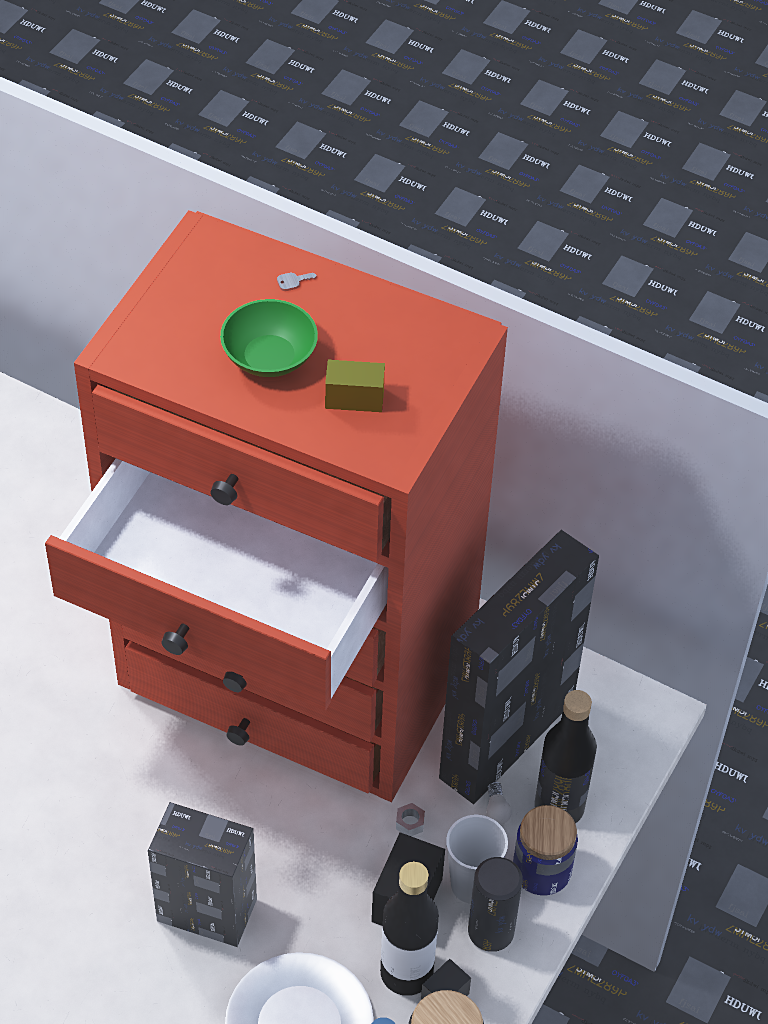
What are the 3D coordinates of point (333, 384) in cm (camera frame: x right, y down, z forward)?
(-4.9, -12.5, 213.2)

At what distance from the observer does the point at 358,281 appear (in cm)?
226.7

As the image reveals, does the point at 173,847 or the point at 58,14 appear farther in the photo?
the point at 58,14

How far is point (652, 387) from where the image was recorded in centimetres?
244.9

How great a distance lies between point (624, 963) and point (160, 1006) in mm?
1230

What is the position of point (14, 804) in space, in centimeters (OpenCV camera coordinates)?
(-43.5, 34.5, 256.7)

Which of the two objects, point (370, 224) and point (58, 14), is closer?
point (370, 224)

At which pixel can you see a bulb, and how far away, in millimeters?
(498, 804), 2548 millimeters

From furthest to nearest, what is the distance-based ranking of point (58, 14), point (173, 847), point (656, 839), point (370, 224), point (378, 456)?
1. point (58, 14)
2. point (370, 224)
3. point (656, 839)
4. point (173, 847)
5. point (378, 456)

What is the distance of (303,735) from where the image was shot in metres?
2.530

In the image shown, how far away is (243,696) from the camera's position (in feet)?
8.299

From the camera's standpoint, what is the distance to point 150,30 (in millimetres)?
4769

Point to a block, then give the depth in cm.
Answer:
(354, 385), 213.2 cm

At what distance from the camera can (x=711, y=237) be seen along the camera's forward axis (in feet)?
14.535

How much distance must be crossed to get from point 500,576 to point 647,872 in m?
0.625

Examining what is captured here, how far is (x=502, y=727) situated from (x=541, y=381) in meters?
0.404

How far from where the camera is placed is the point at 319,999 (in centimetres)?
242.3

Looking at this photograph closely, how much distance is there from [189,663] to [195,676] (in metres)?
0.027

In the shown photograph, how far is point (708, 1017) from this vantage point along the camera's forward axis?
340.9 cm
